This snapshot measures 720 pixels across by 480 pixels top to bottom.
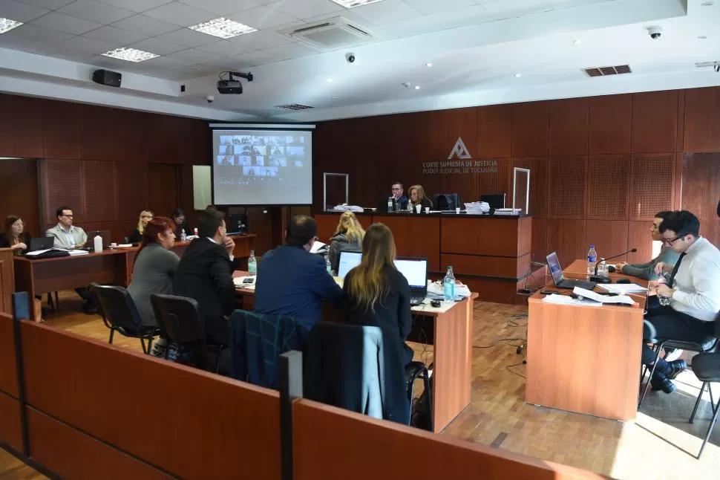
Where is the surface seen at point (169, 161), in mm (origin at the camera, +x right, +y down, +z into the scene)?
(-3664, -1507, 9656)

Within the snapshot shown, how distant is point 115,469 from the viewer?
6.46ft

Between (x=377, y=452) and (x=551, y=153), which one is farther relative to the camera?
(x=551, y=153)

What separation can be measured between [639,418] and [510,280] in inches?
129

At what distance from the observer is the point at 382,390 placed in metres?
2.27

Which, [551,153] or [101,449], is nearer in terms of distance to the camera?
[101,449]

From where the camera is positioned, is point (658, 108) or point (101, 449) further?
point (658, 108)

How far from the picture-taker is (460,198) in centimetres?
908

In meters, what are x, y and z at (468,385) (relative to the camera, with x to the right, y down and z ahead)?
(0.78, 1.05, 3.62)

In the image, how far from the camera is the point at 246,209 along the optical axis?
10422 mm

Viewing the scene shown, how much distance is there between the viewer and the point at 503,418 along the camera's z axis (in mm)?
3383

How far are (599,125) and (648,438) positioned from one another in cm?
586

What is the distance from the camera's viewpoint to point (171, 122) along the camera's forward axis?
9.62 metres

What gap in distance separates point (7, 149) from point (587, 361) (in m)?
8.16

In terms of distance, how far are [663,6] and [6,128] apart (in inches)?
335

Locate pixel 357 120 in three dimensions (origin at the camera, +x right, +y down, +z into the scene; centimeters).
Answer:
(-5, -239, 1007)

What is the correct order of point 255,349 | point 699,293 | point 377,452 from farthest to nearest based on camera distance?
point 699,293, point 255,349, point 377,452

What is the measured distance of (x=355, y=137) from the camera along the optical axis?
10.1 meters

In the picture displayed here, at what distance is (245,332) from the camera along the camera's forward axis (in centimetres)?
256

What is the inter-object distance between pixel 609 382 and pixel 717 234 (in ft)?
17.3

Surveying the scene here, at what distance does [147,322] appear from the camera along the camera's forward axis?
3.69m

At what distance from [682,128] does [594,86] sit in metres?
1.37

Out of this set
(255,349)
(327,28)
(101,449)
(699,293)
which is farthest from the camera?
(327,28)
